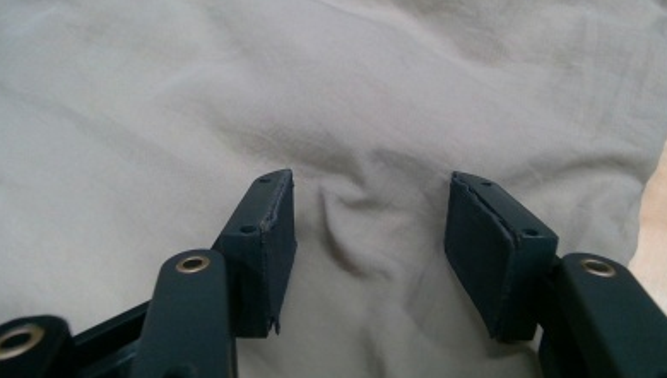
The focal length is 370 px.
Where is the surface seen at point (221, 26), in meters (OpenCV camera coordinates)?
(-0.047, -0.068, 0.157)

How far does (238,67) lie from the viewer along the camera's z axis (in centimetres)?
14.2

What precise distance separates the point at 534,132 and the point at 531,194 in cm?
2.3

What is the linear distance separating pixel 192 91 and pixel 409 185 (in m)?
0.085

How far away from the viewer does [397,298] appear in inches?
3.76

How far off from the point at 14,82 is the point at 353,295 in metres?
0.157

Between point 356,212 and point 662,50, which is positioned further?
point 662,50

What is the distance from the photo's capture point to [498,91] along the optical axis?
0.421 feet

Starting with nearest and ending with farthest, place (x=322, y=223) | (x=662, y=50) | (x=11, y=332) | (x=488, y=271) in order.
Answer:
(x=11, y=332) → (x=488, y=271) → (x=322, y=223) → (x=662, y=50)

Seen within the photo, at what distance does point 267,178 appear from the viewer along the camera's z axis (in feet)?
0.323

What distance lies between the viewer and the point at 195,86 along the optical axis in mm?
136

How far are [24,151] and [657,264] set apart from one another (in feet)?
0.668

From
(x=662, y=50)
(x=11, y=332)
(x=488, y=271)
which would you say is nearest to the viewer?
(x=11, y=332)

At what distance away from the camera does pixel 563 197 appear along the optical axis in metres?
0.101

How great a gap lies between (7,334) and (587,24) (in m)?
0.192

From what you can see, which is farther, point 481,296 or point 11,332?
point 481,296

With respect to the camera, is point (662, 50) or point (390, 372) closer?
point (390, 372)

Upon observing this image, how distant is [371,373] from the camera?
0.295 feet

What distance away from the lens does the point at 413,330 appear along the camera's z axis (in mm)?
92

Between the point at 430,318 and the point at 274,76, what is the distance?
0.097m

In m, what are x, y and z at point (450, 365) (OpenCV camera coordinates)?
(0.028, 0.042, 0.088)

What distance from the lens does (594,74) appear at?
13.1 cm

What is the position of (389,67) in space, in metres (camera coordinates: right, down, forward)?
(0.020, -0.044, 0.136)
